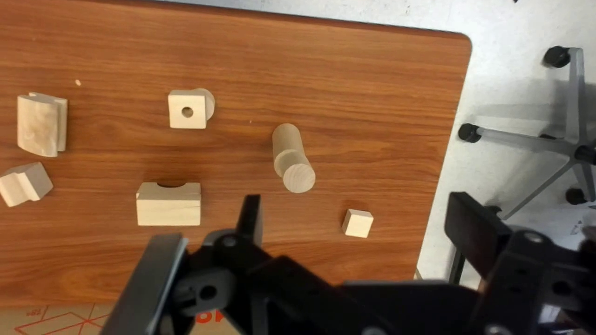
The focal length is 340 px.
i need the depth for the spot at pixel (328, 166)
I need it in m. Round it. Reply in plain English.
The distance between the camera and the spot at pixel (328, 166) comes out to 0.40 meters.
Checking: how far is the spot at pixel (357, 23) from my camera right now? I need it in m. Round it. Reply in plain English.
The spot at pixel (357, 23) lies at roughly 0.36 meters from the camera.
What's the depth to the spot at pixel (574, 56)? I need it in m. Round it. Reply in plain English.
Seen from the camera, the spot at pixel (574, 56) lies at a depth of 1.14 meters.
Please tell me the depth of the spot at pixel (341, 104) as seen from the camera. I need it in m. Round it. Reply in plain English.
The spot at pixel (341, 104) sits 0.38 meters from the camera.
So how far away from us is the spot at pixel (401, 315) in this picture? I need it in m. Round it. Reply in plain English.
The range from the camera to the spot at pixel (401, 315) is 0.08 meters.
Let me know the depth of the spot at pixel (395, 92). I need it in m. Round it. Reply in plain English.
Seen from the camera, the spot at pixel (395, 92) lies at a depth of 0.38 meters.
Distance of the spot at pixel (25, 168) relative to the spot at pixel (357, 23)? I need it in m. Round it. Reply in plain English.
Measured in 3D, the distance from the spot at pixel (357, 23) to the spot at pixel (25, 168) is 0.37 meters.
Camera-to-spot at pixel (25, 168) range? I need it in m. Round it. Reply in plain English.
Along the camera's viewing axis, the spot at pixel (25, 168) is 0.34 meters out.
